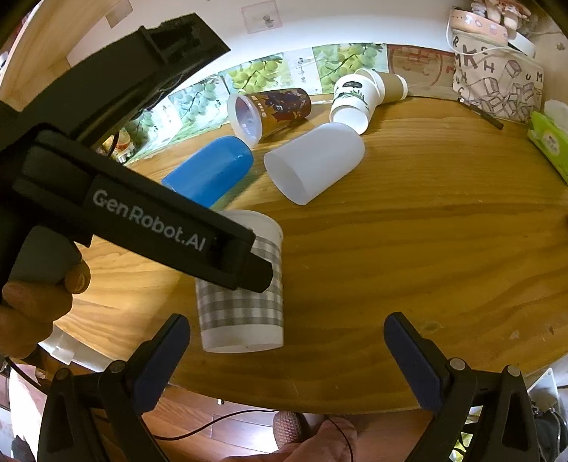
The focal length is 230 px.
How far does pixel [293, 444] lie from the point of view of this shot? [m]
0.514 meters.
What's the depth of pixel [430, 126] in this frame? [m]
0.279 meters.
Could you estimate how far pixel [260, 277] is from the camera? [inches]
4.9 inches.
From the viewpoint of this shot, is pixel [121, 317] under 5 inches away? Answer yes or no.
No.
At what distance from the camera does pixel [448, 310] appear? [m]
0.135 meters.
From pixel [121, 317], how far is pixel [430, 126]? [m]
0.491 meters.
